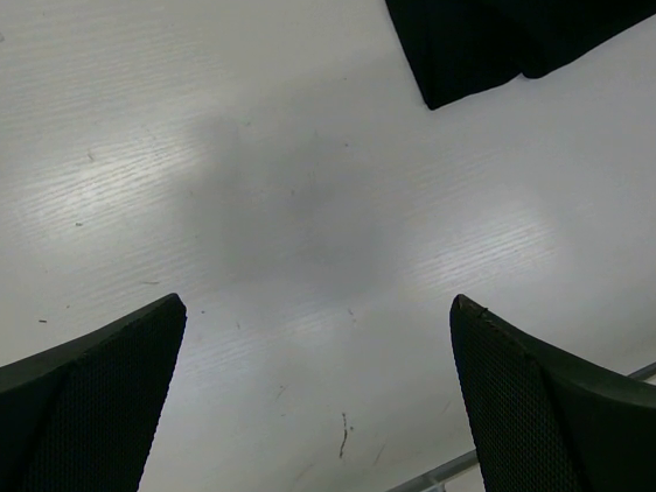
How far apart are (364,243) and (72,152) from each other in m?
0.20

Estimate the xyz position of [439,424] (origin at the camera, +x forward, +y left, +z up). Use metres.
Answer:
(0.390, -0.096, -0.154)

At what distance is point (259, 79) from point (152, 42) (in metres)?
0.07

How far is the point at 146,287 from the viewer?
0.31m

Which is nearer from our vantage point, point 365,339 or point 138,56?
point 138,56

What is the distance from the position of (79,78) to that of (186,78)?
62 millimetres

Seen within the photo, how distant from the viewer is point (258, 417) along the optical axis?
34.9 cm

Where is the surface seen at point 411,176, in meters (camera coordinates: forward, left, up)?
(0.340, -0.062, 0.051)

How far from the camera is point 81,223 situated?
0.964 ft

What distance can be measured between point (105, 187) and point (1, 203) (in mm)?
61

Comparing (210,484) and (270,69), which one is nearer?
(270,69)

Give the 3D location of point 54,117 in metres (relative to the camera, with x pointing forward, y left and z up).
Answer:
(0.279, 0.167, 0.079)

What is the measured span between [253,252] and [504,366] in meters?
0.24

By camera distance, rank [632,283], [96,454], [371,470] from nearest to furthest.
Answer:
[96,454] < [371,470] < [632,283]

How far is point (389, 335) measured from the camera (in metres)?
0.36

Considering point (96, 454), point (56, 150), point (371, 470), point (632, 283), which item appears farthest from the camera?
point (632, 283)

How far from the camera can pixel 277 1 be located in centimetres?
29.6

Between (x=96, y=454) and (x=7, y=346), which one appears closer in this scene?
(x=96, y=454)

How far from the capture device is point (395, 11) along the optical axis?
31.1 centimetres

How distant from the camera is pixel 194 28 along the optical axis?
288 mm

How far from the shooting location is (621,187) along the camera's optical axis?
386mm

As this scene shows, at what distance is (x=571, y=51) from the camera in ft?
1.10

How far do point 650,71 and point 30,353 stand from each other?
0.51 metres
